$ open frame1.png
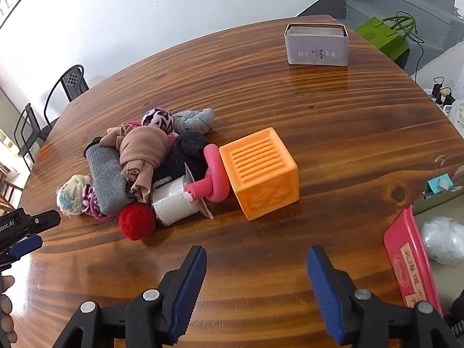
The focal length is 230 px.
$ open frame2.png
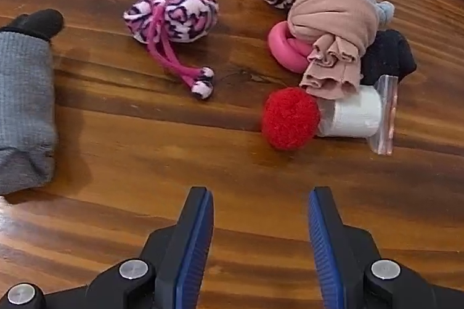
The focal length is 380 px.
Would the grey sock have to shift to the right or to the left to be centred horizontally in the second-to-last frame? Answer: right
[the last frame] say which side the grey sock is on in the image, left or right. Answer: left
